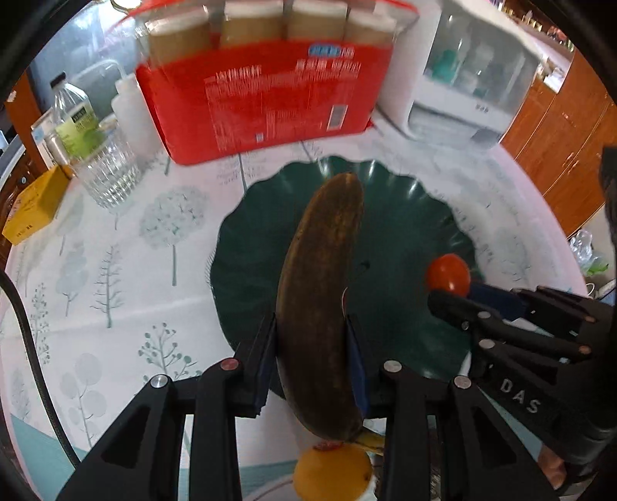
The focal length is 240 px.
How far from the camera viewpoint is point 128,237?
0.20 metres

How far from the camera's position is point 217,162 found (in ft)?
0.86

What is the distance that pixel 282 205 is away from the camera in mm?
215

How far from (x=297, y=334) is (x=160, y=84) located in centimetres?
23.3

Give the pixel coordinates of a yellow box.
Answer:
(34, 208)

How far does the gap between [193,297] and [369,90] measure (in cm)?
30.1

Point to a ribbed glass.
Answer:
(108,169)

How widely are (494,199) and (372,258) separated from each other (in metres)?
0.27

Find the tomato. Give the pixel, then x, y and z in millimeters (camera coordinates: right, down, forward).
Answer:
(449,274), at (94, 9, 136)

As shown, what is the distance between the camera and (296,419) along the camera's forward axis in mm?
147

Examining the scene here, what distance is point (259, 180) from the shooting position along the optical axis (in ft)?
0.69

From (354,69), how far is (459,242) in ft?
0.71

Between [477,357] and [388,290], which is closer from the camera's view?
[477,357]

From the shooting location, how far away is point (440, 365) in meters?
0.15

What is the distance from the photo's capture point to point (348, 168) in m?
0.23

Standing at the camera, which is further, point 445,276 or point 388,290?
point 388,290

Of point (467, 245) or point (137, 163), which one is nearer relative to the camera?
point (467, 245)

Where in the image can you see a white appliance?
(470, 77)

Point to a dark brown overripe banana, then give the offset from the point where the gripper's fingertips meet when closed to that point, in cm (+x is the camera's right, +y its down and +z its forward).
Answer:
(324, 277), offset (0.8, -2.7, -2.3)

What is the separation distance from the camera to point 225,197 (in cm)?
23.5

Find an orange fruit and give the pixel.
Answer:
[331, 472]

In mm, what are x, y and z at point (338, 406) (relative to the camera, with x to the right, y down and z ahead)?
(14, 68, 95)

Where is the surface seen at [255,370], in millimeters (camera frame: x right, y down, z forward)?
(-18, 39, 77)
